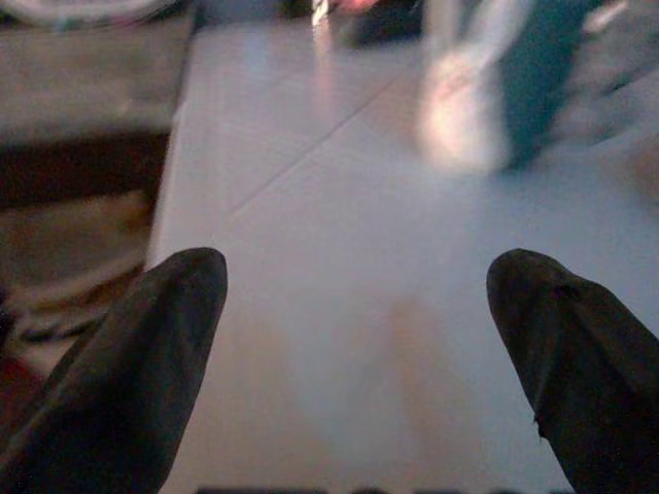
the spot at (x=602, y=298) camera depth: 7.3 cm
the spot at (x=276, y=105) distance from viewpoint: 33.3 cm
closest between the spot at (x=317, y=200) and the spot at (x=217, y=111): the spot at (x=317, y=200)
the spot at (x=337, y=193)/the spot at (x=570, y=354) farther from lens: the spot at (x=337, y=193)
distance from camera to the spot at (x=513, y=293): 9.0 cm
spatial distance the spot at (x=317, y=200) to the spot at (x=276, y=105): 13.7 cm
